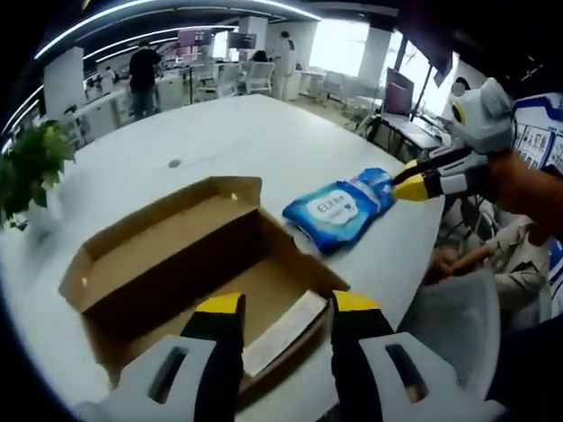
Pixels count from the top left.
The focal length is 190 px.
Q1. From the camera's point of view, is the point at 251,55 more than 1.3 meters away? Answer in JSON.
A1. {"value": true}

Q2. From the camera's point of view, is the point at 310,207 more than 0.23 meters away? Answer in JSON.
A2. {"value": true}

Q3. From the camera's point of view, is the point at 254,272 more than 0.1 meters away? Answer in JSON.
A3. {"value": true}

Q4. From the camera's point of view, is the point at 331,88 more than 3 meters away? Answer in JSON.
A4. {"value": true}

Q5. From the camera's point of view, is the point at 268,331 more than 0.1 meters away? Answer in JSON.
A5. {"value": true}

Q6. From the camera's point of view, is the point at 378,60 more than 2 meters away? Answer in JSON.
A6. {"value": true}

